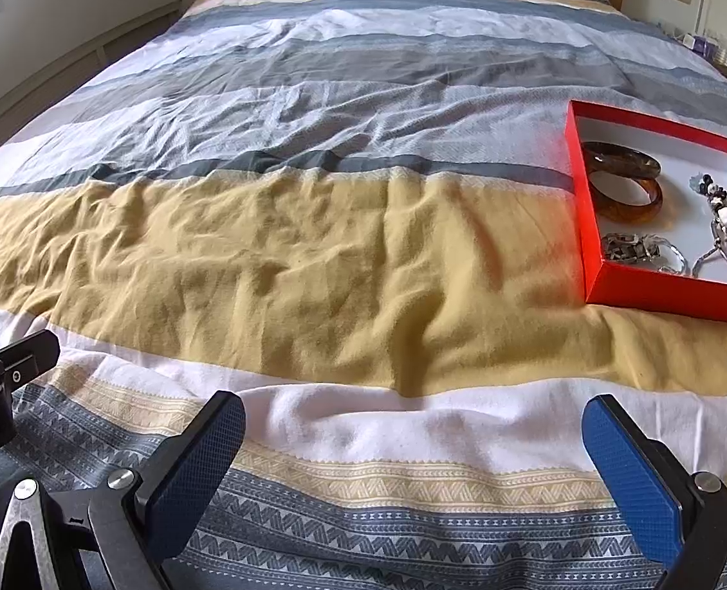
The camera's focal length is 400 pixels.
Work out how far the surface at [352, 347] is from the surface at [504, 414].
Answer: 3.2 in
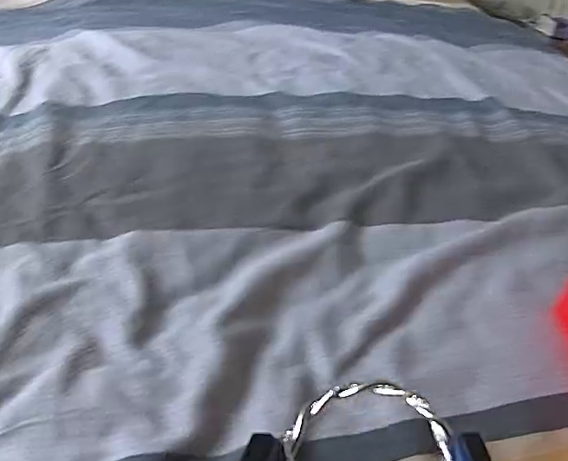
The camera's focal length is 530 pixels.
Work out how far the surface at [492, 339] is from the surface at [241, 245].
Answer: 7.3 in
